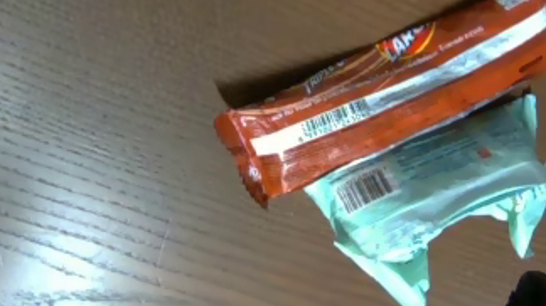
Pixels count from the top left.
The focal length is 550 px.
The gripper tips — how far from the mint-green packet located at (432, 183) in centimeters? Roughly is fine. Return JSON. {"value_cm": 17}
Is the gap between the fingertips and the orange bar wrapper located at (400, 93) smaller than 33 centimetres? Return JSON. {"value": true}
